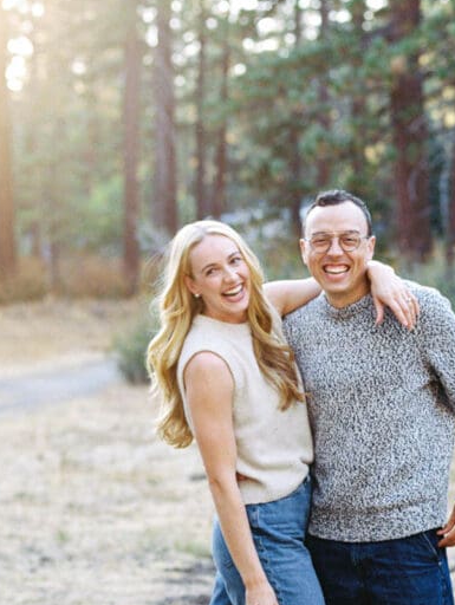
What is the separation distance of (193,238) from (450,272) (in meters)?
13.6

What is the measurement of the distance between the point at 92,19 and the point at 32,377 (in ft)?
81.9

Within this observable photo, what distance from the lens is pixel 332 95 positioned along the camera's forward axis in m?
23.6

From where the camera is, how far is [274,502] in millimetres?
3332

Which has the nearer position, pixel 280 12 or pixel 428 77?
pixel 428 77

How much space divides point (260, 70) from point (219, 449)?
796 inches

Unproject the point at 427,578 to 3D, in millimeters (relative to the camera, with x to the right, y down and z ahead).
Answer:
(494, 682, 3333)

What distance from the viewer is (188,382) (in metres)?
3.27

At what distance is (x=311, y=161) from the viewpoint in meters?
26.8

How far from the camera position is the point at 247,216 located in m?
30.2

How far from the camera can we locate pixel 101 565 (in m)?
7.41

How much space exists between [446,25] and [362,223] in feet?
52.5

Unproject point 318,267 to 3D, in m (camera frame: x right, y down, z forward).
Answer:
(0.22, -0.08, 3.36)

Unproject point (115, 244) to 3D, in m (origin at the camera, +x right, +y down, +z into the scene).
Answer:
(-4.22, -2.18, 52.23)

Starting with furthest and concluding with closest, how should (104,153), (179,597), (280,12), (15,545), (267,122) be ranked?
(104,153), (280,12), (267,122), (15,545), (179,597)

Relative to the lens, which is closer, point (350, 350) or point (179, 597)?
point (350, 350)

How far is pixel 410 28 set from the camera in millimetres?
20095

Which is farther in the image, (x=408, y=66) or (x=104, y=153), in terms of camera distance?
(x=104, y=153)

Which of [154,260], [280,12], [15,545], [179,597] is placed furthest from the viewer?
[280,12]

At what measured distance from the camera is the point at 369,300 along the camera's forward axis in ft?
11.2

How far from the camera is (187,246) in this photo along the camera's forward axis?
11.0 ft

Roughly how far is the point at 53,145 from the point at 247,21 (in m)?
21.4

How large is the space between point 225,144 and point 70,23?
12.7m
